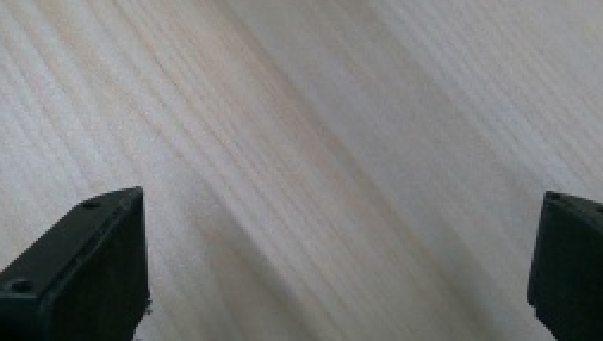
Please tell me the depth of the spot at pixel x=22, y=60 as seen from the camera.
The depth is 13.4 centimeters.
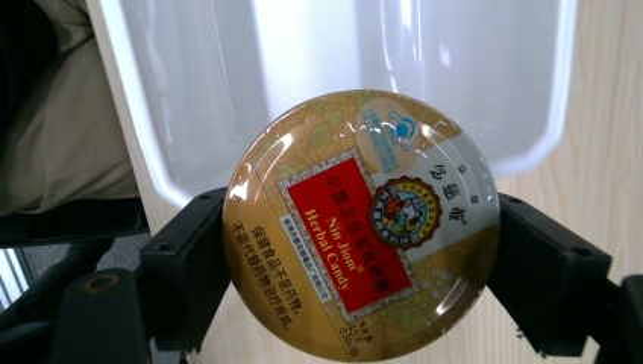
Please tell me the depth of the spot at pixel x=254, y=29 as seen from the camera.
The depth is 24.0 centimeters.
